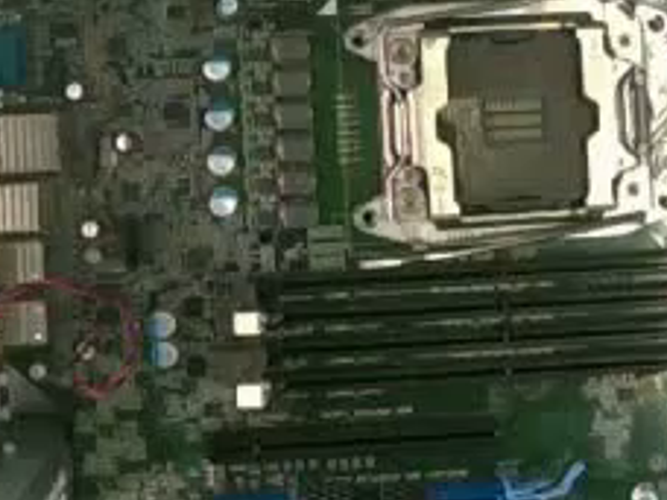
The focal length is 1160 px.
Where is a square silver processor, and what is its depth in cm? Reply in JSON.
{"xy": [519, 106], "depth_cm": 36.0}
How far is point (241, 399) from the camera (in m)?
0.340
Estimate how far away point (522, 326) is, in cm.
36.0
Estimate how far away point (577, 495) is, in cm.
36.1
